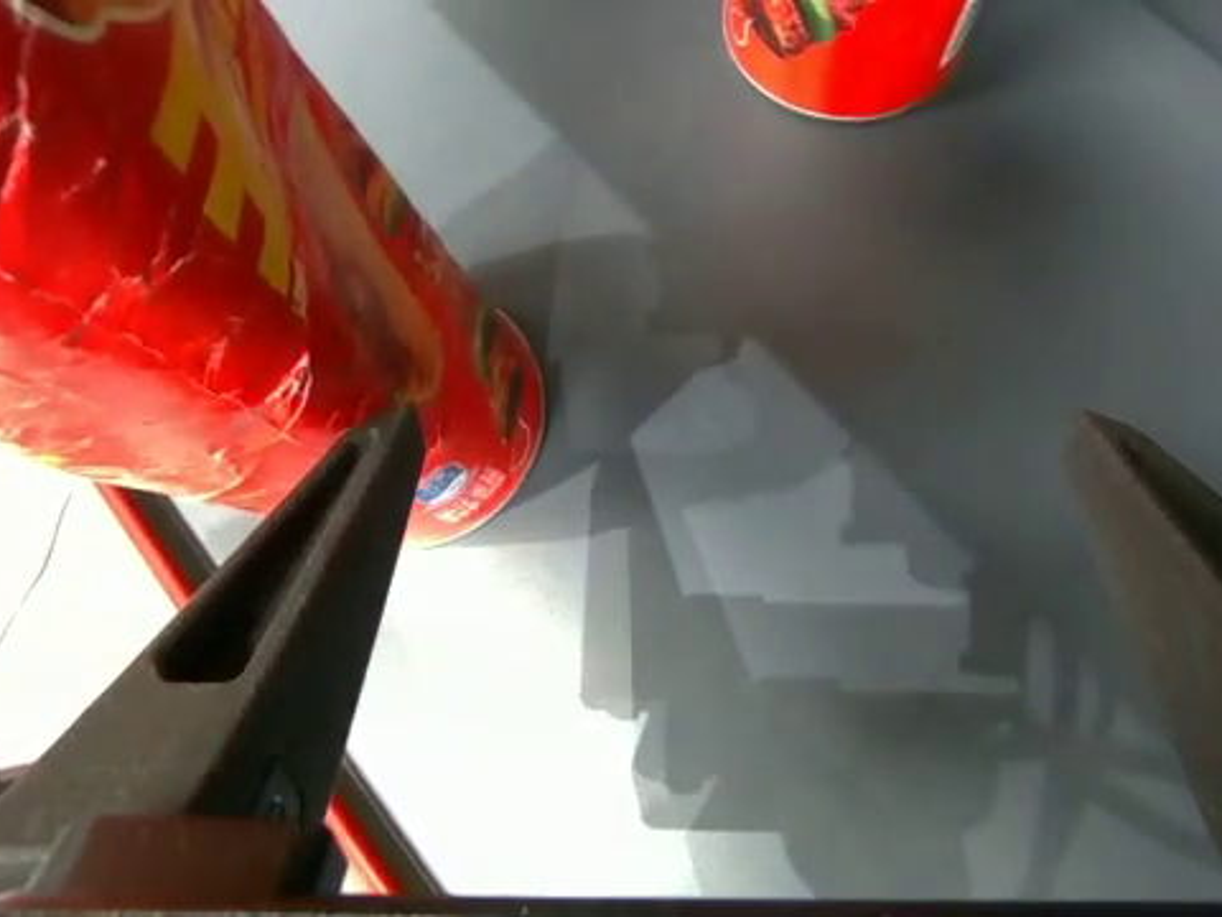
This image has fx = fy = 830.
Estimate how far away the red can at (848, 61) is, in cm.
23.2
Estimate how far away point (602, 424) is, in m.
0.224
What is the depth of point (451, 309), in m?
0.164
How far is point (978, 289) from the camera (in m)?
0.230
